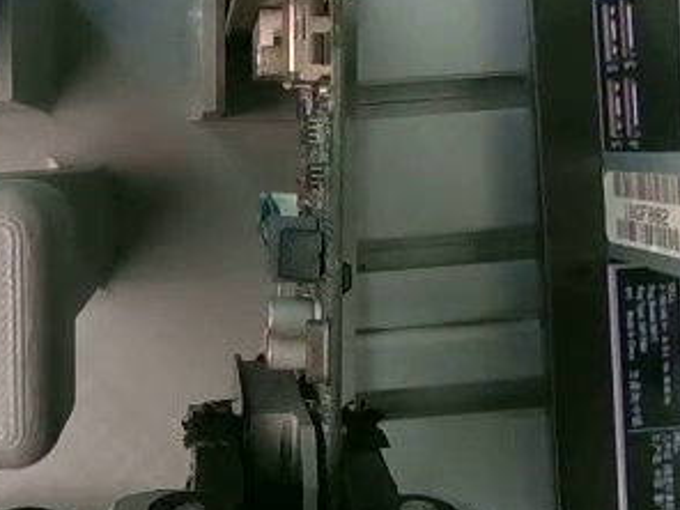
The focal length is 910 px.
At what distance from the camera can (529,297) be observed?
0.808 ft

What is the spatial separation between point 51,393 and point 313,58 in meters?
0.075

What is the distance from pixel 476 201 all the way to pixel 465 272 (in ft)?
0.062

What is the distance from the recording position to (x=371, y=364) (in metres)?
0.243

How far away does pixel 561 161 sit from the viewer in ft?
0.742

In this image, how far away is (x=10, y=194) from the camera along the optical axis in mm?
87

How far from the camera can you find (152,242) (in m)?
0.226

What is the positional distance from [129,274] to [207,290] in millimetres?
20

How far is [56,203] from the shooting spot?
0.306ft

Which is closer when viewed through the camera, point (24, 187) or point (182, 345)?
point (24, 187)

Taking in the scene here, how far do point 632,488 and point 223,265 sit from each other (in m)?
0.115

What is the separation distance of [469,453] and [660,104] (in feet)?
0.341

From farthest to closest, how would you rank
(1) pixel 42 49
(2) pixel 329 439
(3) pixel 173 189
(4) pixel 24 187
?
(3) pixel 173 189
(1) pixel 42 49
(2) pixel 329 439
(4) pixel 24 187

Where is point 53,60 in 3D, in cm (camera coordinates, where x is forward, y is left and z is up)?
(21.3, 7.0, 4.8)

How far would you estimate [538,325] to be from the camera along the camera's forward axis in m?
0.247

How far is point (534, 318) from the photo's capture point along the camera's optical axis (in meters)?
0.247

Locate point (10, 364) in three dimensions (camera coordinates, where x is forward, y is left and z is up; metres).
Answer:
(0.086, 0.032, -0.011)

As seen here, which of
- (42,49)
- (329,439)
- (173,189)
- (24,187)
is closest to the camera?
(24,187)

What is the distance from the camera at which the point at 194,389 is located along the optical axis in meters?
0.232

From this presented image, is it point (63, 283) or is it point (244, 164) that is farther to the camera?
point (244, 164)

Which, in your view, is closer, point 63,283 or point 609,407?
point 63,283

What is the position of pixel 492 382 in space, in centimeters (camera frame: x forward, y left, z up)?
(24.8, -3.9, -3.3)

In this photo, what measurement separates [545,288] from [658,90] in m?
0.057
